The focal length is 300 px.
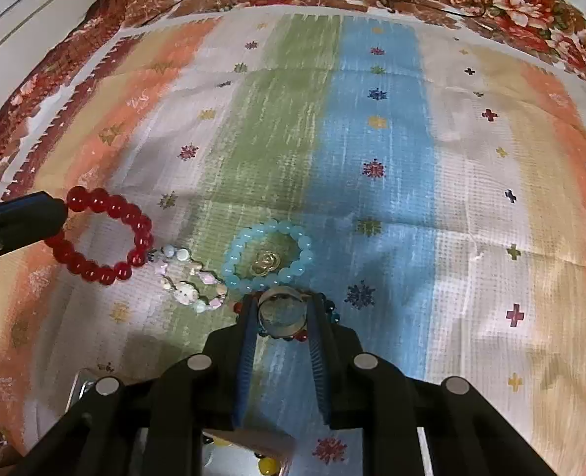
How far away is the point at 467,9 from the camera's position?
0.440 m

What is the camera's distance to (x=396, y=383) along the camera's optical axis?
0.070 meters

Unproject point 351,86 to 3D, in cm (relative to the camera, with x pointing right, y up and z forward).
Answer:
(7.1, 18.2, 32.7)

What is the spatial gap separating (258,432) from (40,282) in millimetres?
273

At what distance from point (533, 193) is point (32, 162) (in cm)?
68.5

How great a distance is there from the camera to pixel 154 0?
0.556m

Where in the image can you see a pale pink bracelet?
(189, 282)

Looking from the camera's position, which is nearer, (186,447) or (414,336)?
(186,447)

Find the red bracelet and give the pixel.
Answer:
[105,243]

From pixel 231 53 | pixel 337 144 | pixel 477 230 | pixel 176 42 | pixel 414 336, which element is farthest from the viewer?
pixel 176 42

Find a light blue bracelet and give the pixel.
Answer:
[270, 253]

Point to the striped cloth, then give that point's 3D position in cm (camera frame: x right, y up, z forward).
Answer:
(383, 135), at (9.3, 10.3, 28.6)

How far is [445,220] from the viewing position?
0.242 meters

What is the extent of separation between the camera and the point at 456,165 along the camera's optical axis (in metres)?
0.262

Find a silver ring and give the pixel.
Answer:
(282, 314)

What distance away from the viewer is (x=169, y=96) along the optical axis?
35.2 centimetres

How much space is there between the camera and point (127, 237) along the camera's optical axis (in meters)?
0.261

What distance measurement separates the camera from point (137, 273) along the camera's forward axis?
0.244m

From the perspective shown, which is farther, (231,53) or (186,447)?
(231,53)

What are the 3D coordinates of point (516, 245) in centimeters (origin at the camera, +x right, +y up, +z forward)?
(20.6, -0.8, 22.3)

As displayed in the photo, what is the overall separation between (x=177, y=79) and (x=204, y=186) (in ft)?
0.703

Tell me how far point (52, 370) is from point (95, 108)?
0.384 m
